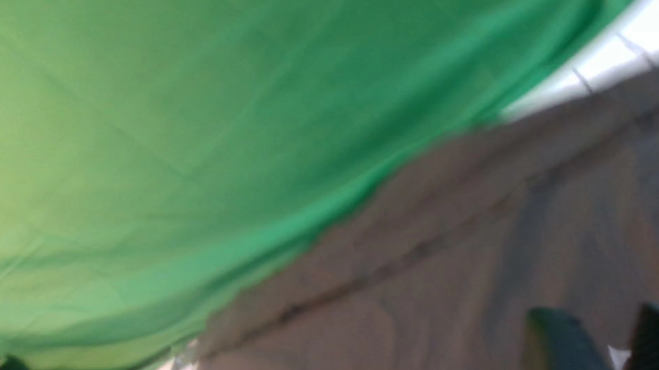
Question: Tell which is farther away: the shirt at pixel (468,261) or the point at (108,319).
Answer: the point at (108,319)

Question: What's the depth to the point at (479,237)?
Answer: 50.6 centimetres

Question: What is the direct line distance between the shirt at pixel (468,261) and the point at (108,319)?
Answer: 48.4 centimetres

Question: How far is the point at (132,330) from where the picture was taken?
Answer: 79.6 centimetres

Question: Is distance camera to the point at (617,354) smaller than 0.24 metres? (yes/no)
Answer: no

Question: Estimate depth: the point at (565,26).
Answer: 60.4 centimetres

